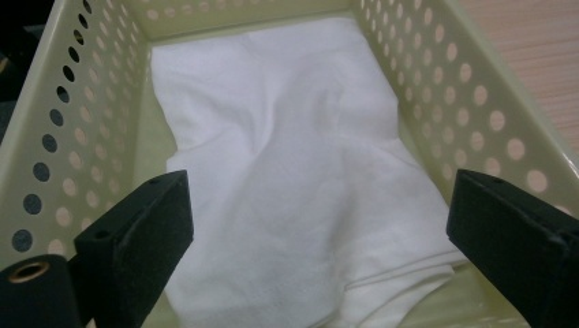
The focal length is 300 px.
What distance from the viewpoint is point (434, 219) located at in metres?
0.162

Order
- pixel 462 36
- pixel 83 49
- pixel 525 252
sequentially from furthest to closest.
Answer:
pixel 83 49 > pixel 462 36 > pixel 525 252

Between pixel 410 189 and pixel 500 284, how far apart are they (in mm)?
96

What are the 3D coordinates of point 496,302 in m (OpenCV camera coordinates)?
(0.108, 0.073, 0.154)

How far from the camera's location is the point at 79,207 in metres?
0.145

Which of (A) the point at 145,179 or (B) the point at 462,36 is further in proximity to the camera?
(A) the point at 145,179

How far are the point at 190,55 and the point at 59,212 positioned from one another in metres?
0.139

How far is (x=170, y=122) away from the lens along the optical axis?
0.685ft

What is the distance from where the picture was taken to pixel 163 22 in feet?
0.853

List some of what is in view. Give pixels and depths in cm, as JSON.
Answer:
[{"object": "white cloth", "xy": [301, 170], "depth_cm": 15.3}, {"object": "pale yellow perforated basket", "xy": [471, 103], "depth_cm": 14.3}]

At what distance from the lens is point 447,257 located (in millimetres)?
150

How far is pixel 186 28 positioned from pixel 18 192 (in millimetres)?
205

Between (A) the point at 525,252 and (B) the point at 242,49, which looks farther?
(B) the point at 242,49

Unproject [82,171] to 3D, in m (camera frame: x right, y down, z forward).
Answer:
(-0.107, 0.004, 0.152)

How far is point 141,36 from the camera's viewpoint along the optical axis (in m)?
0.256

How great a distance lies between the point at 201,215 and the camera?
162 mm

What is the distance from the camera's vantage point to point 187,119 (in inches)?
7.99

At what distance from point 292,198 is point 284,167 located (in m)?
0.018
